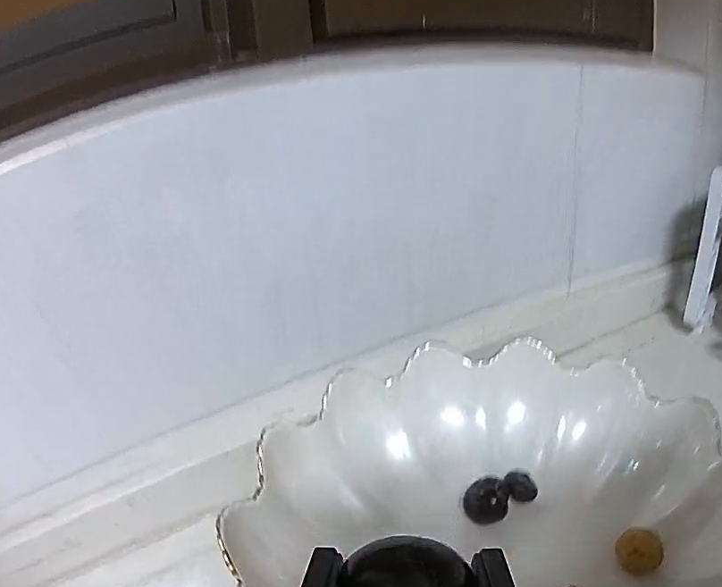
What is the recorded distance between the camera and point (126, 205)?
0.257 m

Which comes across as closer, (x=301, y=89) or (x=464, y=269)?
(x=301, y=89)

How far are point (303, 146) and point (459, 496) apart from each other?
220mm

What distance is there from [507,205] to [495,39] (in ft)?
0.460

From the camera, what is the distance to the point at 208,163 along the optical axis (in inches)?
10.65

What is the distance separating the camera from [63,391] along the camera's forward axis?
27.1 centimetres

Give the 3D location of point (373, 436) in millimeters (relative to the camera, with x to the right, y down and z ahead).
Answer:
(7, 84, 317)

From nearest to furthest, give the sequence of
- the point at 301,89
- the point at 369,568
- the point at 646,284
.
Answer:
the point at 369,568
the point at 301,89
the point at 646,284

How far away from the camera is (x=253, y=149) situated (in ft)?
0.916

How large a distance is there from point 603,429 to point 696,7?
1.373 ft

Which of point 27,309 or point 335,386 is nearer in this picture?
point 27,309

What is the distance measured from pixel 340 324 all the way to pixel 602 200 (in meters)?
0.241

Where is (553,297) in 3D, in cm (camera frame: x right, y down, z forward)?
(15.5, 0.0, 42.9)

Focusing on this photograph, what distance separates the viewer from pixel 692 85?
0.418m

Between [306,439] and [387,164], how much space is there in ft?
0.540

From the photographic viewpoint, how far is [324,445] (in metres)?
0.302

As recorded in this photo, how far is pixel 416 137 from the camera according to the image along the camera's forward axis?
32.1cm

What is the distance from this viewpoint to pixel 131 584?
0.281 metres

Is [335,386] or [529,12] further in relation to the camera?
[529,12]

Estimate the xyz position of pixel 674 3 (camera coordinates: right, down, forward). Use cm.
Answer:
(28.8, -30.7, 42.4)

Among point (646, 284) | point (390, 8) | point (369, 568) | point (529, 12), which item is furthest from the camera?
point (646, 284)

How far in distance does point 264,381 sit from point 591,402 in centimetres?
20.3

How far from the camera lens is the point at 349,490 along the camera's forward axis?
300 millimetres
